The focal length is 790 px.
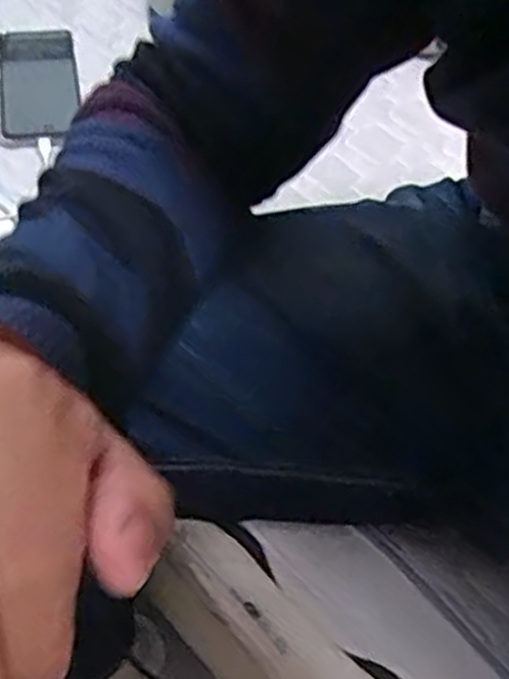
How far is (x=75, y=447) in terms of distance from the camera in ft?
0.649

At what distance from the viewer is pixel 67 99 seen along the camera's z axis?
29.03 inches

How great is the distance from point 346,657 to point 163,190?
0.297m

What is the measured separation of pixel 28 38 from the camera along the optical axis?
78.7cm

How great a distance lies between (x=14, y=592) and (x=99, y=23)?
77.3 cm

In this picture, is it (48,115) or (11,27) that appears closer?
(48,115)

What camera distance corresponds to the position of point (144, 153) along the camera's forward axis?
0.379 metres

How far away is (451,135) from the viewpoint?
756 mm

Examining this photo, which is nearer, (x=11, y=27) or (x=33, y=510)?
(x=33, y=510)

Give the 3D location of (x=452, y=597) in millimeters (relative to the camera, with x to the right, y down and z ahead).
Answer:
(114, 149, 466)

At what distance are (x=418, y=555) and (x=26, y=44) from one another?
614 mm

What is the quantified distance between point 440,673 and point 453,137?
0.488 metres

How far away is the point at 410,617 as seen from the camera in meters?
0.474

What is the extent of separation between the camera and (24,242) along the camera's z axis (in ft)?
1.126

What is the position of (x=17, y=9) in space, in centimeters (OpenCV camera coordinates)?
(-25.0, -34.8, 82.2)

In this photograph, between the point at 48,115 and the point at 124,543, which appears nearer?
the point at 124,543

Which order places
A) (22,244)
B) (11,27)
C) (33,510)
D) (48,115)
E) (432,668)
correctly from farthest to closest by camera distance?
1. (11,27)
2. (48,115)
3. (432,668)
4. (22,244)
5. (33,510)

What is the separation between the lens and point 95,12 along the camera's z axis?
0.837 metres

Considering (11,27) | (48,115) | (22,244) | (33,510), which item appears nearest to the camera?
(33,510)

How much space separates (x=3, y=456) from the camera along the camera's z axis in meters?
0.191

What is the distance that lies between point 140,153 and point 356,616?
0.301m

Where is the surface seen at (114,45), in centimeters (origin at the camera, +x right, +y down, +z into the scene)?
(-14.7, -30.8, 82.3)

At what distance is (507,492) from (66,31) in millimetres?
632
